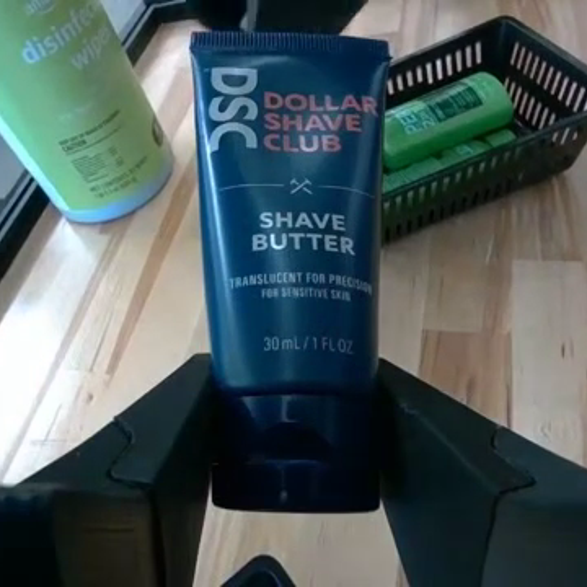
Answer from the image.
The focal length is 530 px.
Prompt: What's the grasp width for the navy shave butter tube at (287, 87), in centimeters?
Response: Approx. 3.2 cm

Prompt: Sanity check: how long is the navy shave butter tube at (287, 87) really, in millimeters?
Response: Approx. 93 mm

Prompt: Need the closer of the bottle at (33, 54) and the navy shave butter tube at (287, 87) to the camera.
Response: The navy shave butter tube

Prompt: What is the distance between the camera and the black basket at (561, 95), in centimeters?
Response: Approx. 30.7 cm

